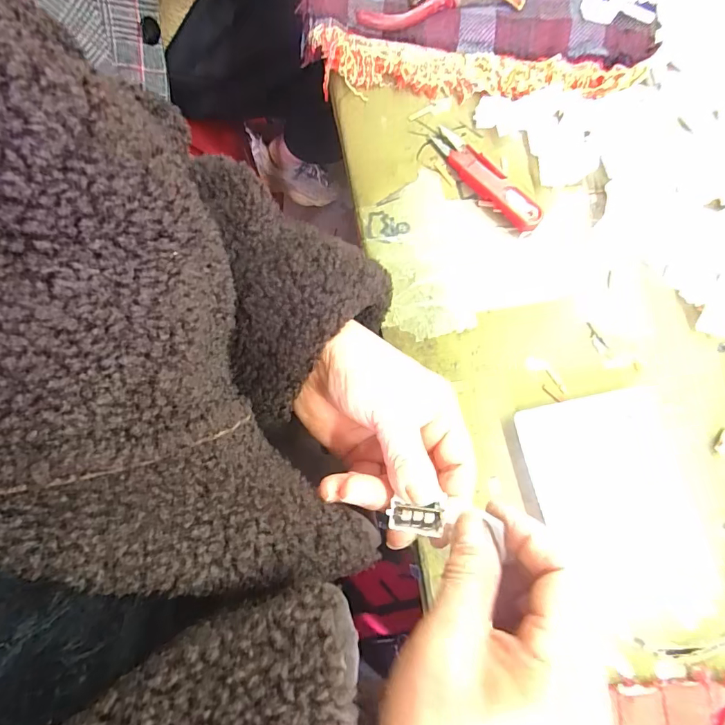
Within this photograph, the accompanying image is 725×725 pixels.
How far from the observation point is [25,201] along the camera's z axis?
0.11 m

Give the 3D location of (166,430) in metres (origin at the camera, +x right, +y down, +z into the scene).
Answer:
(-0.065, 0.022, 0.143)

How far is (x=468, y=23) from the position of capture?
0.35 metres

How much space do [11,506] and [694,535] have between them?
1.192ft

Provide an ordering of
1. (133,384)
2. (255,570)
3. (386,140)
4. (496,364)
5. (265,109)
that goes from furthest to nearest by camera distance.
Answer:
(265,109)
(386,140)
(496,364)
(255,570)
(133,384)

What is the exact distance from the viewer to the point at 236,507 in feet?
0.52

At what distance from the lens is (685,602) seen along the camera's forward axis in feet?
0.90

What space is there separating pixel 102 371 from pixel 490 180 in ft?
0.97

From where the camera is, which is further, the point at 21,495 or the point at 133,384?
the point at 133,384

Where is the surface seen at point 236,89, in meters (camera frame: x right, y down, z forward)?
(-0.175, -0.380, 0.607)

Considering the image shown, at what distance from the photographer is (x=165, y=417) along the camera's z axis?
146 millimetres

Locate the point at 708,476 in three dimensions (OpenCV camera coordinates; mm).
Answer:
(233, 77, 294)

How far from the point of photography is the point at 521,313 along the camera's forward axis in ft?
1.03

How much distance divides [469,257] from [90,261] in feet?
0.84

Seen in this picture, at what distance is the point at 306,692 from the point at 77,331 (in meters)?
0.12

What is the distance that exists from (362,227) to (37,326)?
246mm

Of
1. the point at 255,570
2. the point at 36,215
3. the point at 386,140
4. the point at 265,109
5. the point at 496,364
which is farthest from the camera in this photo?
the point at 265,109

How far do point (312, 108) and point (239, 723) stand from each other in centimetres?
71.2

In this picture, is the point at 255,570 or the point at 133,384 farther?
the point at 255,570

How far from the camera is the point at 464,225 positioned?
0.33 m

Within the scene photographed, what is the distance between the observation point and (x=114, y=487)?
0.427 feet

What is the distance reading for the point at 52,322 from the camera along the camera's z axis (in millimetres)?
117

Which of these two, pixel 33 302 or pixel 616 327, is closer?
pixel 33 302
